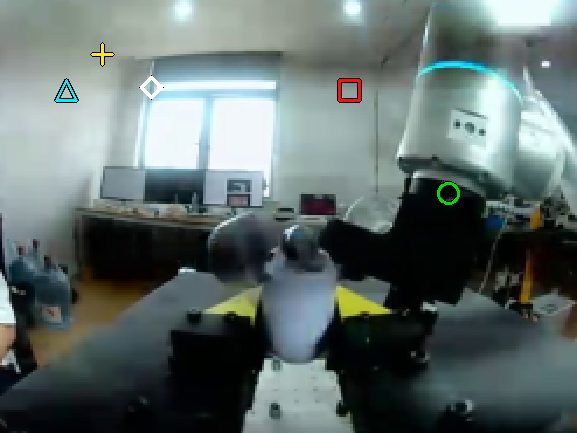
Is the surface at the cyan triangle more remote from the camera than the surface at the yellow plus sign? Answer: Nope.
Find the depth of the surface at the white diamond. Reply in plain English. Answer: The surface at the white diamond has a depth from the camera of 2.88m.
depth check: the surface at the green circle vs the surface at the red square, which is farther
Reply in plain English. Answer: Between the surface at the green circle and the surface at the red square, the more distant from the lens is the surface at the red square.
